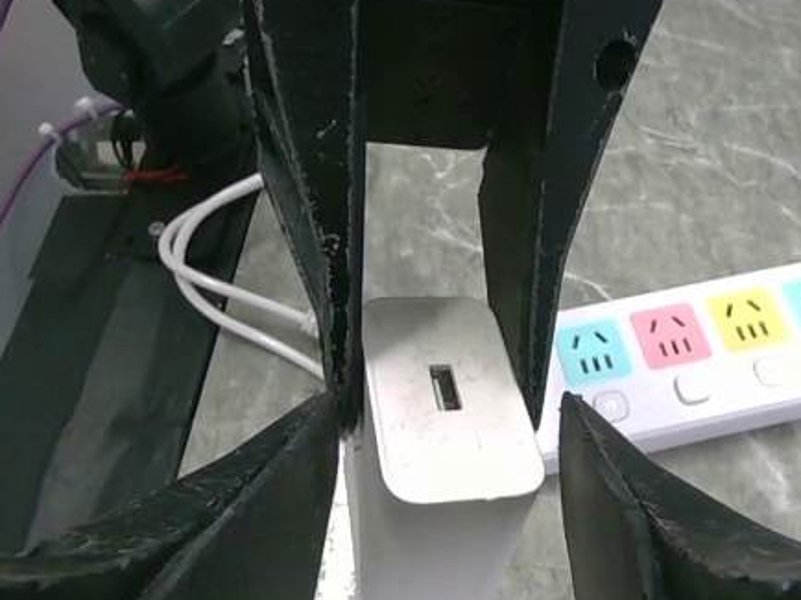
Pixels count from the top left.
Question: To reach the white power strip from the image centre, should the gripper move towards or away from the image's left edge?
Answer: away from

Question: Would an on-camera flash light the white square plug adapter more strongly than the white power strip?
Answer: yes

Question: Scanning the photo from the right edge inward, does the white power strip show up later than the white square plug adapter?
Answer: no

